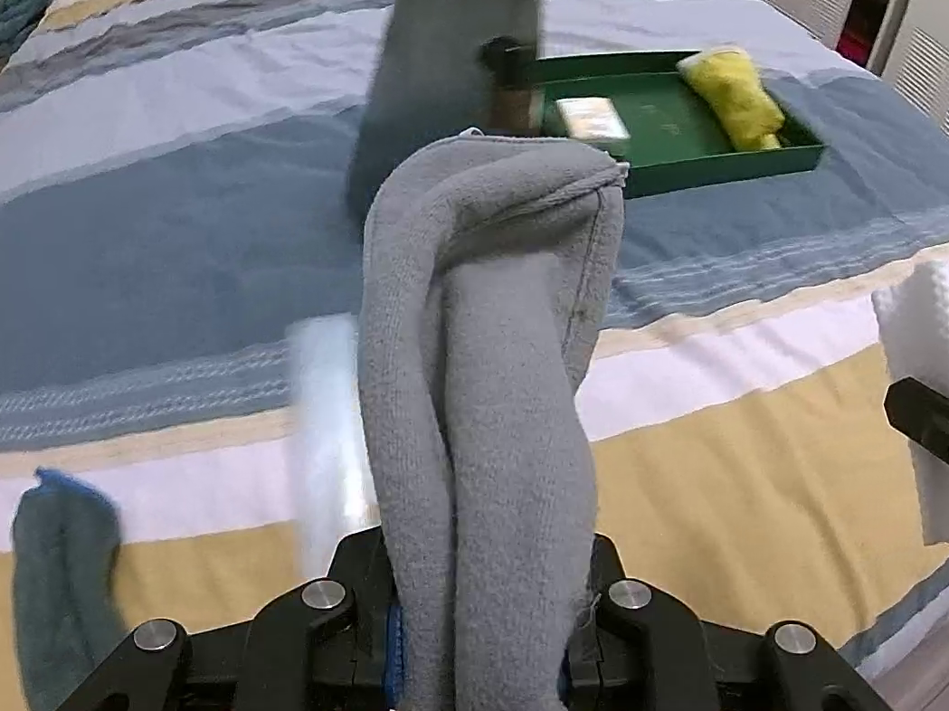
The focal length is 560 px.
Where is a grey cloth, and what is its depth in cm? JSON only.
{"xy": [494, 371], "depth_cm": 9.6}
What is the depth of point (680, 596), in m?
0.266
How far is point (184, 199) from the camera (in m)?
0.443
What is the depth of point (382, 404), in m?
0.094
